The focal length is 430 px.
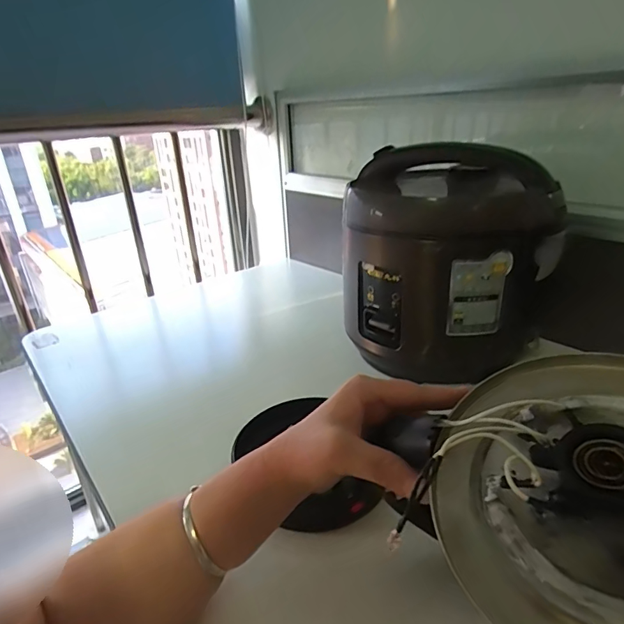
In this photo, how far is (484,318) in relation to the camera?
1.593ft

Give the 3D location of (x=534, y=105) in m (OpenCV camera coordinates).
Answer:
(0.357, -0.331, 0.692)

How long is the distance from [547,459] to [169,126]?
0.92 metres

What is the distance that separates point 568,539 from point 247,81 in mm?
1088

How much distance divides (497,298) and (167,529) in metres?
0.39

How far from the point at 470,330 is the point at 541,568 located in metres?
0.33

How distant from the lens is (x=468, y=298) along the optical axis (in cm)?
47.4

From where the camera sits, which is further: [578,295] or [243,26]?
[243,26]

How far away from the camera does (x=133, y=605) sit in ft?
0.93

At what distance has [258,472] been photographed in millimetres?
282

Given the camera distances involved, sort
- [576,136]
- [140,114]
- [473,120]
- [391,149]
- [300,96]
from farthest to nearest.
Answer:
1. [473,120]
2. [300,96]
3. [140,114]
4. [576,136]
5. [391,149]

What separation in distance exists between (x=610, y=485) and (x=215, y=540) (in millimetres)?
233

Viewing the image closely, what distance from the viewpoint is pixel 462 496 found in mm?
225

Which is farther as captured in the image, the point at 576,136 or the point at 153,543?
the point at 576,136

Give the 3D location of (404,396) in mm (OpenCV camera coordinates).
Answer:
(57, 52, 268)

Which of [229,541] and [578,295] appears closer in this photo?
[229,541]

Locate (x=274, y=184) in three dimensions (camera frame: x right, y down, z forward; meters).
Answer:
(-0.113, -0.379, 1.284)

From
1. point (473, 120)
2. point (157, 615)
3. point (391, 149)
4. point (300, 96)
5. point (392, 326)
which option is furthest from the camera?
point (473, 120)

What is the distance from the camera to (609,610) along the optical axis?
16.7cm

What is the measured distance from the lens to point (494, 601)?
0.619ft

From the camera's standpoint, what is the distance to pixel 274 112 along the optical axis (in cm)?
101.3

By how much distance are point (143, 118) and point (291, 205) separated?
0.36 meters

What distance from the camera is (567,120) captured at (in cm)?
68.1
